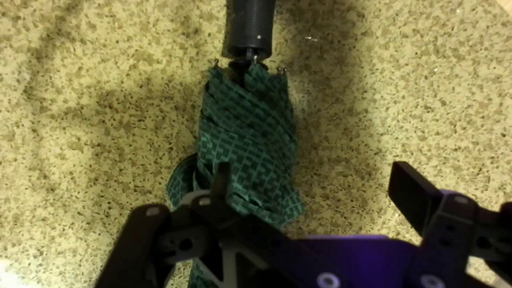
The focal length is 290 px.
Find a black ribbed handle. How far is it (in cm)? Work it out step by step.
Pixel: (251, 17)
Edge pixels: (230, 27), (272, 30)
Size in pixels = √((272 − 230)² + (30 − 27)²) = 42 px
Actual size ≈ 3.0 cm
Distance = focal length × actual size ÷ size in pixels = 290 × 3.0 ÷ 42 = 20.7 cm
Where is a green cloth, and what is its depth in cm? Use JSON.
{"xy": [248, 137], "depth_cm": 18.3}
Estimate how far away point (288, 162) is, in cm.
21.1
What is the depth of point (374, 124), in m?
0.245
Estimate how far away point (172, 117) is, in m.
0.238
